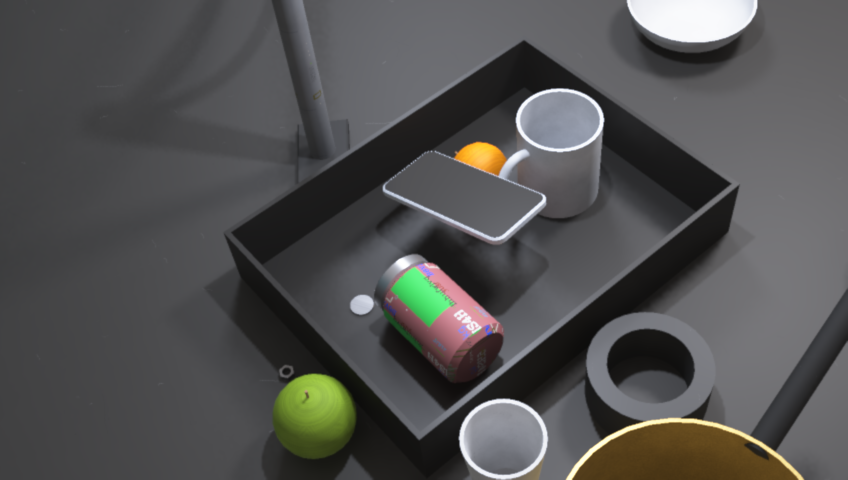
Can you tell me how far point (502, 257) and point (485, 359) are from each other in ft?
0.451

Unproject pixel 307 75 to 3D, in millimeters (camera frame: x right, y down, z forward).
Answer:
(-117, -165, 1040)

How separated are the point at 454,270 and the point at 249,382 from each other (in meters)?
0.231

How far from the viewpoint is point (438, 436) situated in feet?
2.874

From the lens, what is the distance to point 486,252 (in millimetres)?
1056

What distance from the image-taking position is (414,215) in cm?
109.4

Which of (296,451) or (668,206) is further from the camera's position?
(668,206)

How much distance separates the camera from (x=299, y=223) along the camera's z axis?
1070mm

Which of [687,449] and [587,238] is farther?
[587,238]

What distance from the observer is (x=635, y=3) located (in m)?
1.234

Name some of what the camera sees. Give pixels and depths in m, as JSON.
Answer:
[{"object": "coin", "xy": [361, 305], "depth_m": 1.027}, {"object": "jar", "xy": [439, 318], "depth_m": 0.931}]

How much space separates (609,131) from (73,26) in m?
0.709

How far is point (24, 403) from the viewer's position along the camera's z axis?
0.996 metres

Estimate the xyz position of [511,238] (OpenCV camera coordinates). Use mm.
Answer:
(90, -2, 1064)

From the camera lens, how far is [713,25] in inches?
48.48

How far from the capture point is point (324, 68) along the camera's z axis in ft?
4.098

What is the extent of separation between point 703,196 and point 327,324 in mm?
397
